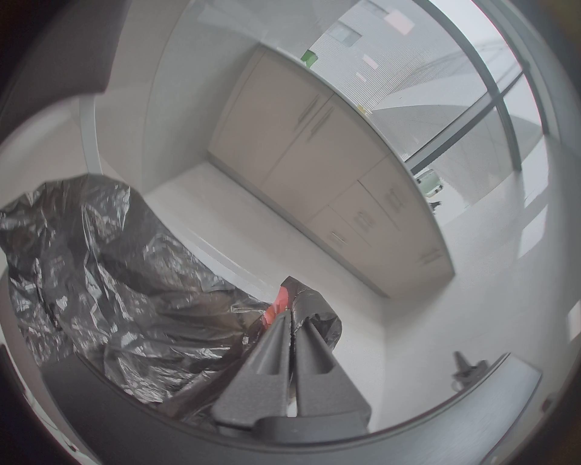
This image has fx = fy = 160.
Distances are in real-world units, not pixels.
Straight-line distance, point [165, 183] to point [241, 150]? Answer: 17.8 in
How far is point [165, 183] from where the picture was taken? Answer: 26.3 in
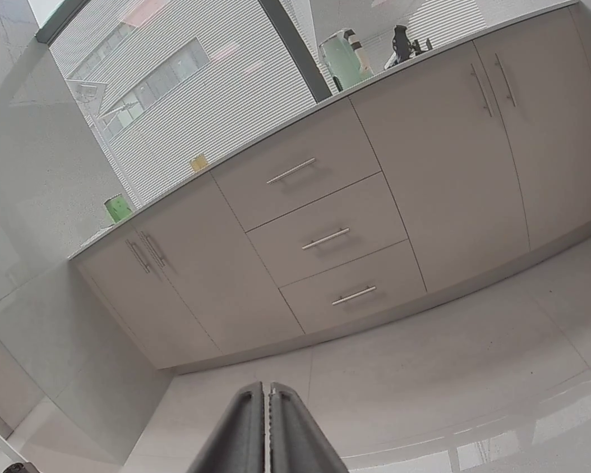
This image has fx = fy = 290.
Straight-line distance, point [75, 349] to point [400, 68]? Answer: 56.9 in
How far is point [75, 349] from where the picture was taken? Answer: 35.3 in
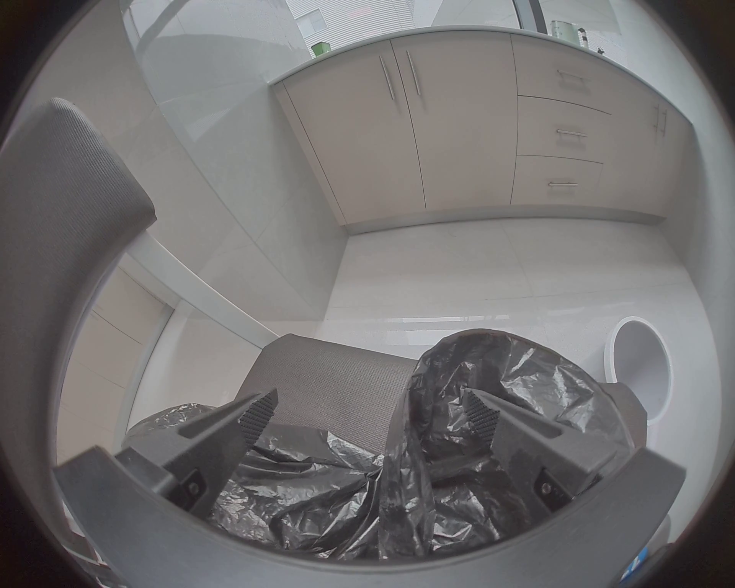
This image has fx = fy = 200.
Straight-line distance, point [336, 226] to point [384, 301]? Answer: 17.1 in
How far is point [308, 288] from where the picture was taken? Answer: 26.7 in
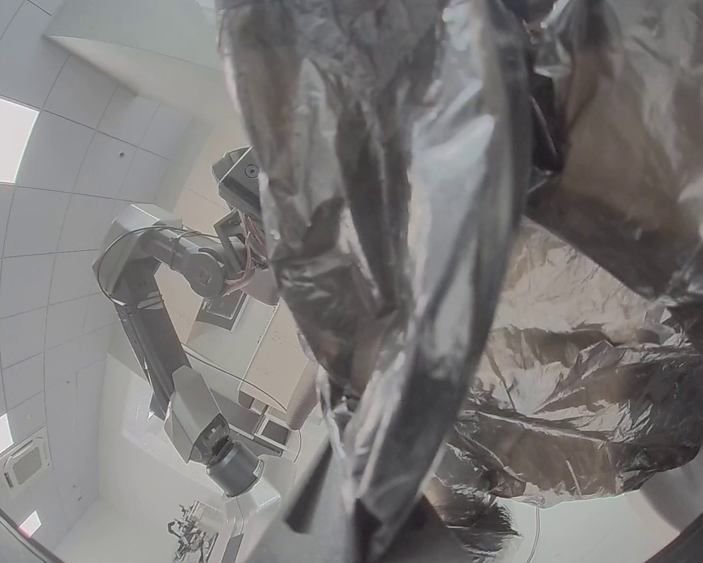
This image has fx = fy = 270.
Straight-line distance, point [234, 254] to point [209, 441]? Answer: 13.1 in
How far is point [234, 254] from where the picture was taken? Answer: 11.0 in
